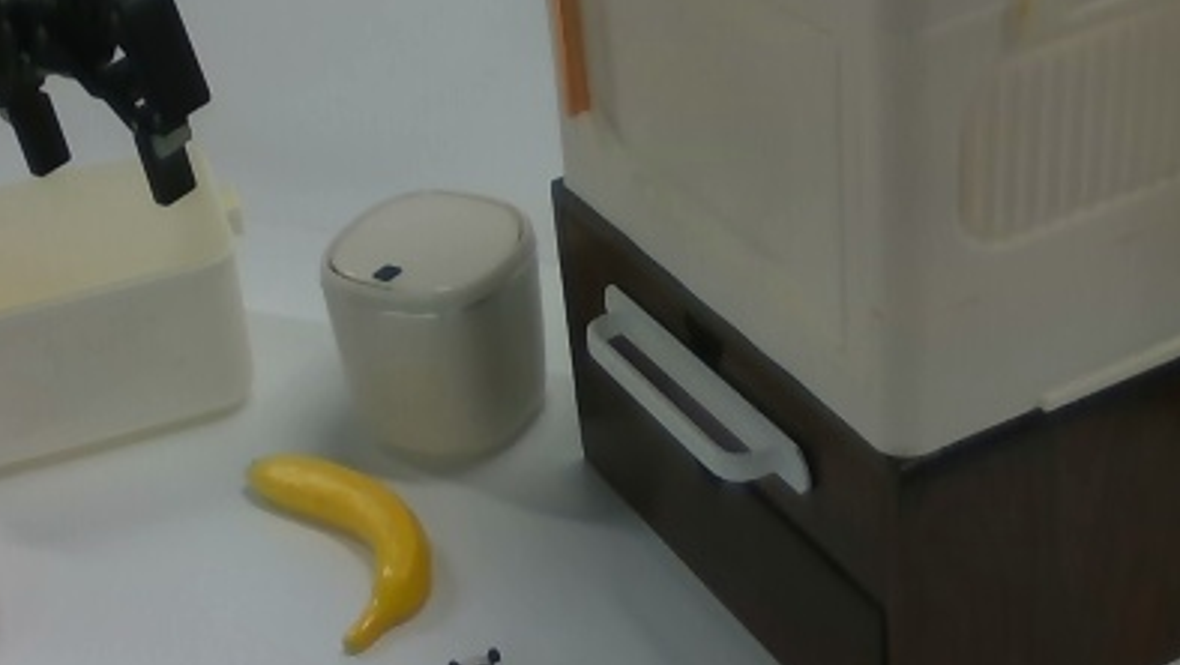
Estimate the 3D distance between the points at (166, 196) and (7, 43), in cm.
9.9
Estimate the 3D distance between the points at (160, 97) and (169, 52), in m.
0.02
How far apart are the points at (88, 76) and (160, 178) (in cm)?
5.6
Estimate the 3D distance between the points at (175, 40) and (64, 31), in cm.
5.3
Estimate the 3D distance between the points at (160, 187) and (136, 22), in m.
0.09
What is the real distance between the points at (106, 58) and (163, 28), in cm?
4.5
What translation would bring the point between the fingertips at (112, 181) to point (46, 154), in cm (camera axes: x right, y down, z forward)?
-3.6, -1.5, 2.1
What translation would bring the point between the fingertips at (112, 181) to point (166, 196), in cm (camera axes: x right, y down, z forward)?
3.2, 1.0, -3.8
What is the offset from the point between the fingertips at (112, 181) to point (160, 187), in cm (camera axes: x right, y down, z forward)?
3.0, 0.7, -4.1
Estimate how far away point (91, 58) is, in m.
0.81
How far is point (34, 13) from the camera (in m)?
0.81
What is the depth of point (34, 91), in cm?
87.8
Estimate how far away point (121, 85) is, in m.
0.81
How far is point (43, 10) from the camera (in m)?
0.81
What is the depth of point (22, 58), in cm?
83.8
